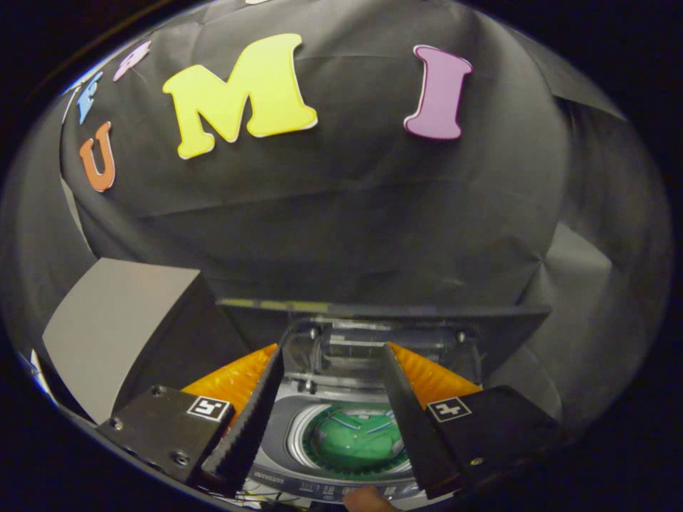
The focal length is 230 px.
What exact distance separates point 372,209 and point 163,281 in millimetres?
492

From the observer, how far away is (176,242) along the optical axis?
25.39 inches

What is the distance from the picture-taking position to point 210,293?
0.907 feet

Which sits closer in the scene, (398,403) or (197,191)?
(398,403)

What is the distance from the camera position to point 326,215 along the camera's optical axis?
0.58 m

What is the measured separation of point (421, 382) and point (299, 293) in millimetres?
736

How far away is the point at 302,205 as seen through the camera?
55.9 cm

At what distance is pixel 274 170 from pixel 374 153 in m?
0.23

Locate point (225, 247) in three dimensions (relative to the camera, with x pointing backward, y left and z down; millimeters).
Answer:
(-656, 362, -33)

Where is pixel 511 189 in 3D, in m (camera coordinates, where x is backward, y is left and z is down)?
(-0.449, -0.444, -0.201)

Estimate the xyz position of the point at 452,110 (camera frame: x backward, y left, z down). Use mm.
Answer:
(-367, -255, -381)

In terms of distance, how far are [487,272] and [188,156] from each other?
0.93 meters

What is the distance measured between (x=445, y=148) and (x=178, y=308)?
618mm

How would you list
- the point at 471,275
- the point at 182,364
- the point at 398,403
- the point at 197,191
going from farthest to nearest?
1. the point at 471,275
2. the point at 197,191
3. the point at 182,364
4. the point at 398,403

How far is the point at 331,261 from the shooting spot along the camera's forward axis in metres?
0.69

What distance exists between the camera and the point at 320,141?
435 mm

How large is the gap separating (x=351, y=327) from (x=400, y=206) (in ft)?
1.42

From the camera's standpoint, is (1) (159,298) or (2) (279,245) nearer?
(1) (159,298)

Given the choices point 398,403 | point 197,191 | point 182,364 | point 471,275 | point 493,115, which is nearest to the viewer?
point 398,403

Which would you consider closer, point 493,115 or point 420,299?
point 493,115

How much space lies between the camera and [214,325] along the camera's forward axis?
27.6 cm

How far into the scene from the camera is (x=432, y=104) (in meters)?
0.36

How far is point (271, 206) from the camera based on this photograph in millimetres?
558
